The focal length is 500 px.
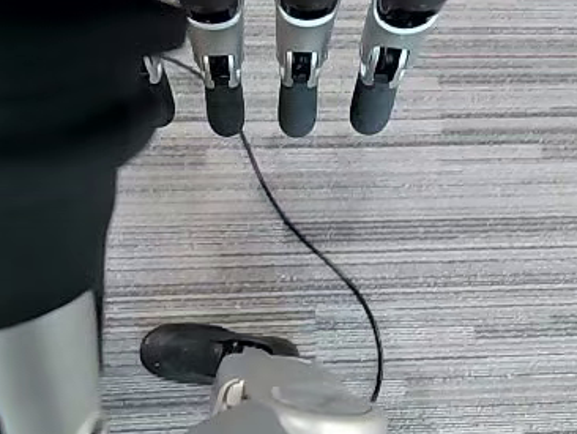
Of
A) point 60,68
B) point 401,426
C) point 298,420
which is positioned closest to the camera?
point 60,68

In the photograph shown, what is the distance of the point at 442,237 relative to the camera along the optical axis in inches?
25.33

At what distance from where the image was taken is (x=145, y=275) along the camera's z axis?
596mm

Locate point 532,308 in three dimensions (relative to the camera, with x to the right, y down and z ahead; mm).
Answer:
(306, 116, 640)

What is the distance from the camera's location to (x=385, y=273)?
2.060 ft

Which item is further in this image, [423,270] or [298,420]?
[423,270]

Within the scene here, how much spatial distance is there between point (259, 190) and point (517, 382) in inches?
15.76

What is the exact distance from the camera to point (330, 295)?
616mm

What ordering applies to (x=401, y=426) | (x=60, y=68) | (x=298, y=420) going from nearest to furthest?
(x=60, y=68) → (x=298, y=420) → (x=401, y=426)

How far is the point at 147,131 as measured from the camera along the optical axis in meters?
0.063

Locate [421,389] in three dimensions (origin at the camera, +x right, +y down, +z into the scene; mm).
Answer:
(163, 211, 610)

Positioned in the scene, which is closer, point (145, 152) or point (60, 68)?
point (60, 68)

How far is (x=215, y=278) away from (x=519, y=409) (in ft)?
1.339

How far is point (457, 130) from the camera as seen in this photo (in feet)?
2.194

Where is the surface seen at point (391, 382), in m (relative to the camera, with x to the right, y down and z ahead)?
(0.126, 0.203, 0.607)

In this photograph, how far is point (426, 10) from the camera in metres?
0.136

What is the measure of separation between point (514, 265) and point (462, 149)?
6.43 inches

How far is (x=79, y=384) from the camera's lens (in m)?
0.066

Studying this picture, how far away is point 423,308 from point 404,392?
10.5cm

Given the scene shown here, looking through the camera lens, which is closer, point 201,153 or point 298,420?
point 298,420

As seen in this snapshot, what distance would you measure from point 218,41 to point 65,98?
12.5 centimetres

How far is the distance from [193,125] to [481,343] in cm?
45.3

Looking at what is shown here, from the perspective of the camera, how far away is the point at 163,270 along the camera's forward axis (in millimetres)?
599
